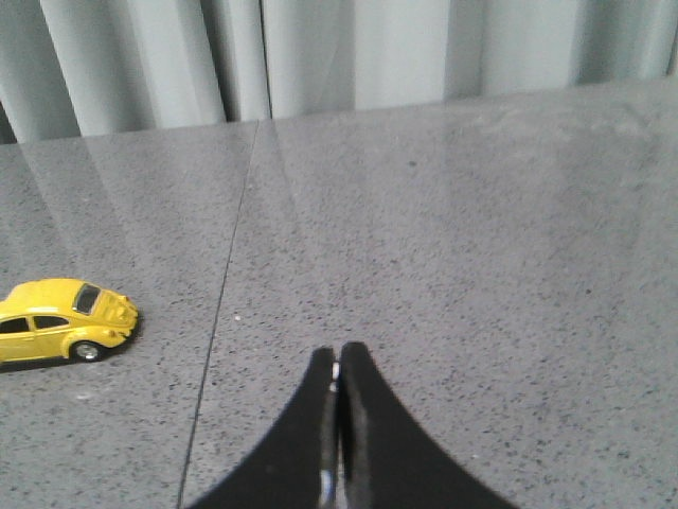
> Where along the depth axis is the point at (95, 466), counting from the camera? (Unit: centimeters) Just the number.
25.3
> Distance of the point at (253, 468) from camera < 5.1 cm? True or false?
false
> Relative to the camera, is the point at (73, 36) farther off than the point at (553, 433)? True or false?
true
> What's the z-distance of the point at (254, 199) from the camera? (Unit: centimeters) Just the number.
48.2
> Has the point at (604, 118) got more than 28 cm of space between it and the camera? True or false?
true
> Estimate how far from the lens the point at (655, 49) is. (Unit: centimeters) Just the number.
66.3
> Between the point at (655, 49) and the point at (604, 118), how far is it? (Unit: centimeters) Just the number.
17.8
